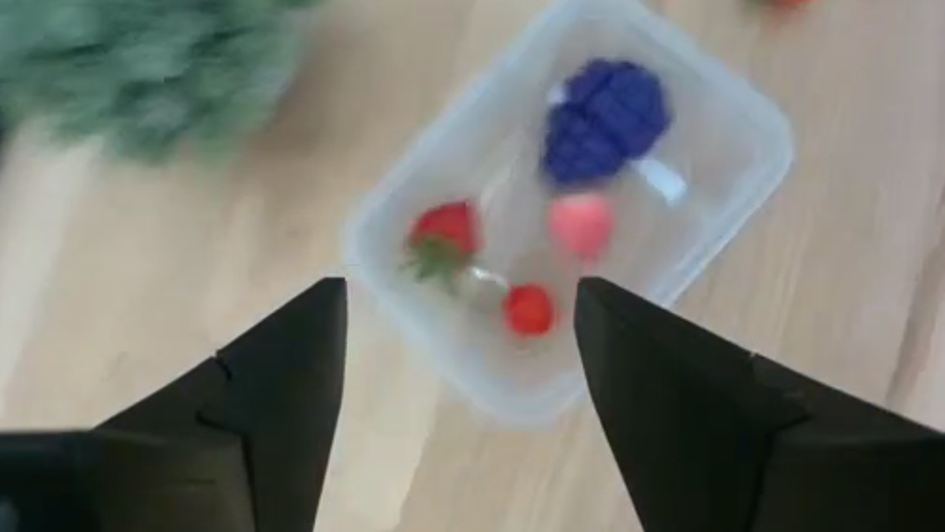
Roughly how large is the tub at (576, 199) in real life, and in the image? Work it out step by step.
Physical size ≈ 17.0 cm
Edge pixels: (421, 347), (706, 56)
Size in pixels = √((706 − 421)² + (347 − 56)²) = 407 px
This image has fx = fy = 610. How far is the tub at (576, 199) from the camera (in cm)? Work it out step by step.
Distance from the camera = focal length × physical size / size in pixels = 610 × 17.0 / 407 = 25.5 cm
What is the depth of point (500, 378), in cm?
29.9
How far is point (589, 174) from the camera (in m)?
0.277
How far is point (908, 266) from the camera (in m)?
0.274
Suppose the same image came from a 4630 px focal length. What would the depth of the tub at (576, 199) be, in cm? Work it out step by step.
Distance from the camera = focal length × physical size / size in pixels = 4630 × 17.0 / 407 = 193.4 cm
